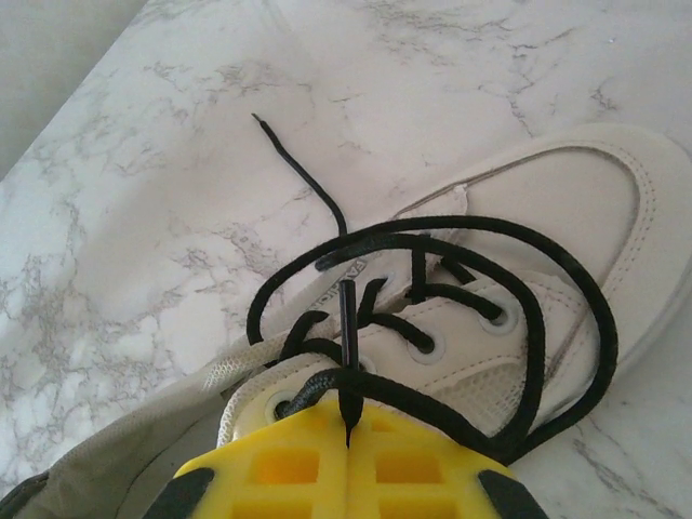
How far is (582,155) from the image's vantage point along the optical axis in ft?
0.410

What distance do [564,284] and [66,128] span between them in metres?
0.557

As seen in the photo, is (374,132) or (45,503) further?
(374,132)

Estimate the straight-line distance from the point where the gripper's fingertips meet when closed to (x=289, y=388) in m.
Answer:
0.016

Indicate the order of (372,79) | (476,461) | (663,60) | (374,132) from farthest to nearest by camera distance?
(372,79) > (374,132) > (663,60) > (476,461)

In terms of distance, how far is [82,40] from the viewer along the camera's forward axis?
0.586m

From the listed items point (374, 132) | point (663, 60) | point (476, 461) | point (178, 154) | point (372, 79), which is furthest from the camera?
point (178, 154)

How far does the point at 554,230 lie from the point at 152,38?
531 mm

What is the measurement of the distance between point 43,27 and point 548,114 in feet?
2.137

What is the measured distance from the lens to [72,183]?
40.2 cm

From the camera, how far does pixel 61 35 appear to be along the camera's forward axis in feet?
1.862

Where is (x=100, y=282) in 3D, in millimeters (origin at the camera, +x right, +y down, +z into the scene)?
(-175, 14, 300)

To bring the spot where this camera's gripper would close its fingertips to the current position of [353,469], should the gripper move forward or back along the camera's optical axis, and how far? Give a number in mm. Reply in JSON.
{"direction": "back", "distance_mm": 28}

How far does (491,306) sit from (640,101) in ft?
0.447

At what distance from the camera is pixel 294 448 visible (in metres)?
0.072

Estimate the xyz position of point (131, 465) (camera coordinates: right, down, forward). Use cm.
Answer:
(-7.5, 7.1, 14.7)

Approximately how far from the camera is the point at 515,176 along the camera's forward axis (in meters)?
0.132

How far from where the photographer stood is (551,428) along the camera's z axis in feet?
0.401

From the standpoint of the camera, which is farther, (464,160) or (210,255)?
(210,255)

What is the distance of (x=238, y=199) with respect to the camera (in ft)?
0.889

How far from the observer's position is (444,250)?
11.3 cm

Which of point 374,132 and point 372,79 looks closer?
point 374,132

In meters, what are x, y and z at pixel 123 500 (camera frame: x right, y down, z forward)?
(-0.082, 0.087, 0.155)

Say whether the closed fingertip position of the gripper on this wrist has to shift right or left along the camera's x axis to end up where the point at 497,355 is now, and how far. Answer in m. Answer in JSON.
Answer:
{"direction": "right", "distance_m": 0.036}

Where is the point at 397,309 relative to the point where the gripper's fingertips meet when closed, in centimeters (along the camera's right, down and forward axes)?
(1.3, -2.3, 2.2)

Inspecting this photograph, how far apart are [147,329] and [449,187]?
0.657ft

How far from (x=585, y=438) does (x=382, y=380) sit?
0.302 ft
